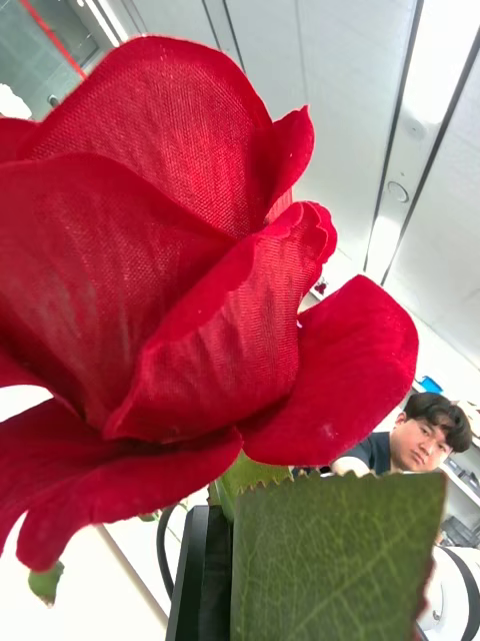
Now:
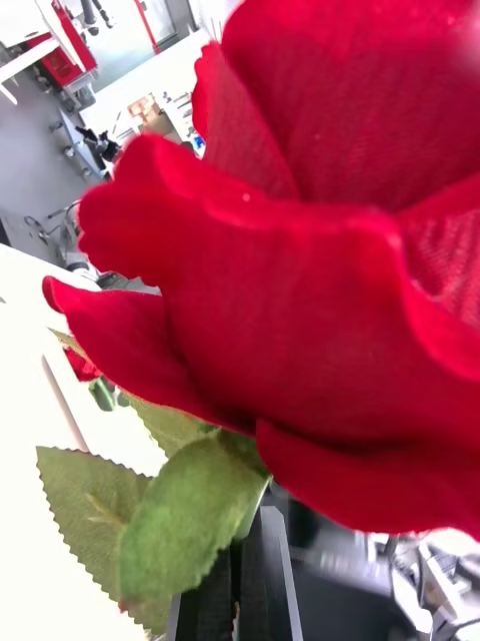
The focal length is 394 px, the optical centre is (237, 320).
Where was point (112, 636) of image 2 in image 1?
out of view
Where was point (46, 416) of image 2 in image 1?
[86, 547]
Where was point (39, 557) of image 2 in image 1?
out of view
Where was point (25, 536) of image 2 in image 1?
out of view
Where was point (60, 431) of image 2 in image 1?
[103, 559]
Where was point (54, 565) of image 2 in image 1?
out of view
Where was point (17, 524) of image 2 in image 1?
out of view
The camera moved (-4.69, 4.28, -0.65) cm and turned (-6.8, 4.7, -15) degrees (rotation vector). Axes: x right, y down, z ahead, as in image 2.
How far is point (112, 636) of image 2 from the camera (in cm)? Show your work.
Match in image 1: out of view, so can't triangulate
Estimated depth ~ 42.7 cm
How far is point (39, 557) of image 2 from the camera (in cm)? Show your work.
Match in image 1: out of view, so can't triangulate
Estimated depth ~ 39.4 cm
